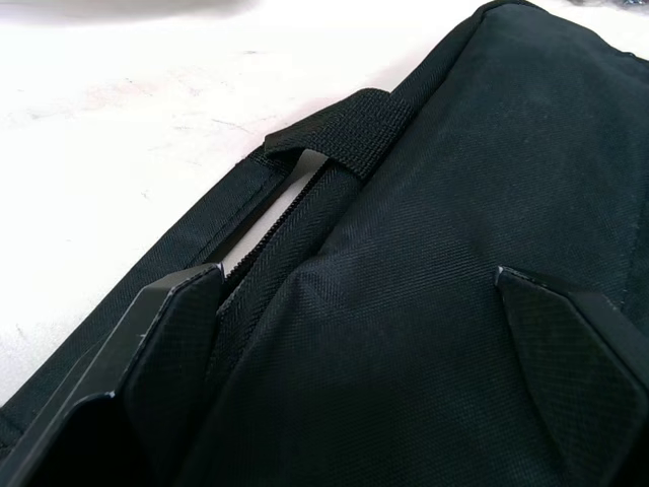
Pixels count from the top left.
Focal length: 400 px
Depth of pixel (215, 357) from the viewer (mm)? It's about 89 mm away.
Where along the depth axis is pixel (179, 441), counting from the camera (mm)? Close to 74 mm.
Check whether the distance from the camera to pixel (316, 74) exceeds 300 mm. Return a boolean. false
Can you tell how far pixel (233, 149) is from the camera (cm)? 14.5 cm from the camera.
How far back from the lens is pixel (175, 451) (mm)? That's 72 mm.
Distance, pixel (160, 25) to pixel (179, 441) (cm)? It's about 17.4 cm.
